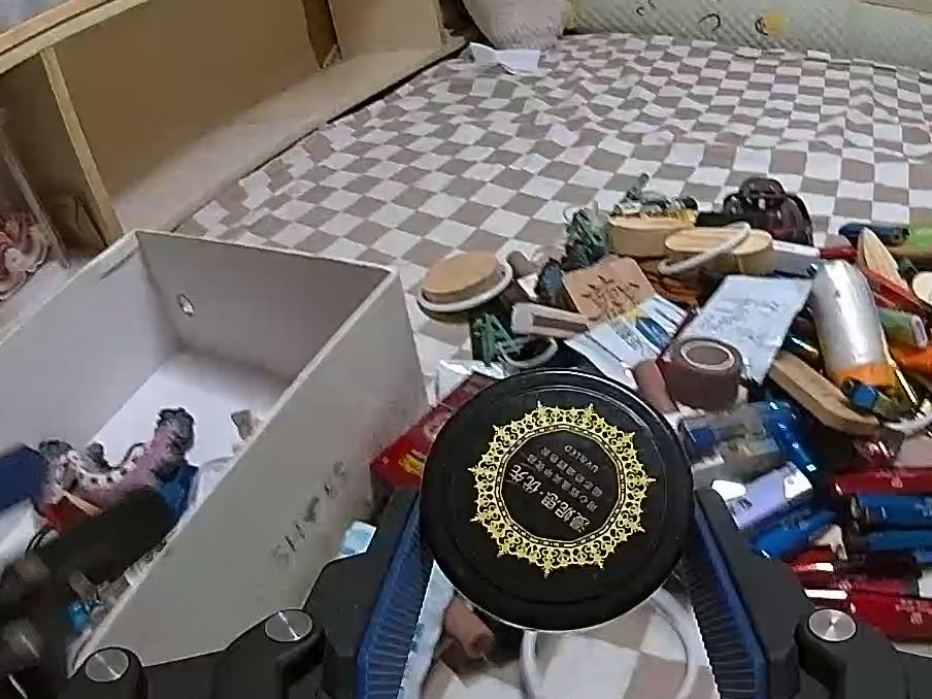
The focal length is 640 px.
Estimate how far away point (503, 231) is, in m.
0.610
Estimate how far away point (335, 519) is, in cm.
31.4
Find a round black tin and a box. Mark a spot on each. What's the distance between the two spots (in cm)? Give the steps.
Round black tin: at (555, 488), depth ≈ 10.8 cm
Box: at (211, 329), depth ≈ 44.6 cm
Gap across the image ≈ 27.2 cm
Depth gap = 44.6 - 10.8 = 33.8 cm
Total distance = sqrt(gap across the image^2 + depth gap^2) = sqrt(27.2^2 + 33.8^2) = 43.4 cm
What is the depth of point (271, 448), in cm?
25.7
